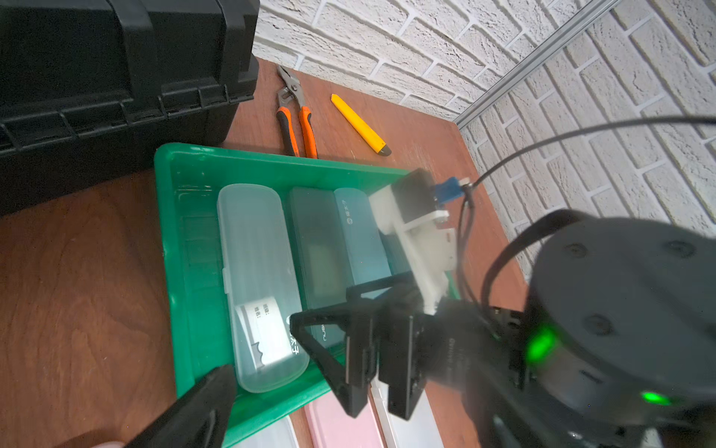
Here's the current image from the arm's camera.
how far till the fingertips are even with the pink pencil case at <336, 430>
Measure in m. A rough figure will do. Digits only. 0.09
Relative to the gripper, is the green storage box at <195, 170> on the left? yes
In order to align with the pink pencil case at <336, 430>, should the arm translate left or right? left
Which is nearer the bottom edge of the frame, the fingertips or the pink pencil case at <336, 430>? the pink pencil case at <336, 430>
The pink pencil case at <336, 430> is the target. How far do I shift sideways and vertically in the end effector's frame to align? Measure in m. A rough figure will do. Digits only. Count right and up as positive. [-0.02, -0.22]
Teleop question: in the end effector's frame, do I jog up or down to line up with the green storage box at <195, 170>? up
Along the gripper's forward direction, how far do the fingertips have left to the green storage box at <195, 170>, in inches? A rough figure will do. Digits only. 8
